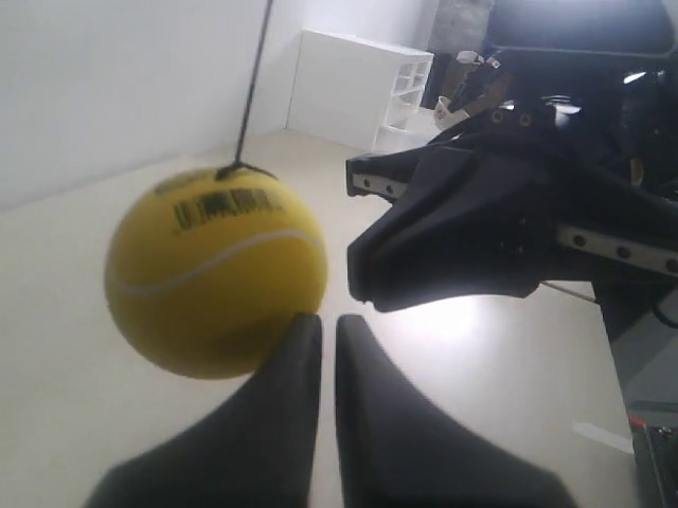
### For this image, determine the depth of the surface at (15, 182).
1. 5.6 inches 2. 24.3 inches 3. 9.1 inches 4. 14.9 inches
2. 24.3 inches

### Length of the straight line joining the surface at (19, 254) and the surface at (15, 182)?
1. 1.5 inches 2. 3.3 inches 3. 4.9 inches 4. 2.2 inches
3. 4.9 inches

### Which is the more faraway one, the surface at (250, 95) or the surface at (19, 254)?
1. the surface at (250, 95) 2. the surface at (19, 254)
1. the surface at (250, 95)

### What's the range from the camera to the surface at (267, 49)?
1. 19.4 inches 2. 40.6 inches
2. 40.6 inches

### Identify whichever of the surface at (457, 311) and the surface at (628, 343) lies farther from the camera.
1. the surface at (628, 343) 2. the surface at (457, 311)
1. the surface at (628, 343)

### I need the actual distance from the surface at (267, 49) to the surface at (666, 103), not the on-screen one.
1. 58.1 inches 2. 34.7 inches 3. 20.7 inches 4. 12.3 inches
2. 34.7 inches

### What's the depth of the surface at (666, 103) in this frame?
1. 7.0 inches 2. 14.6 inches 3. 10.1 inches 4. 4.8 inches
3. 10.1 inches

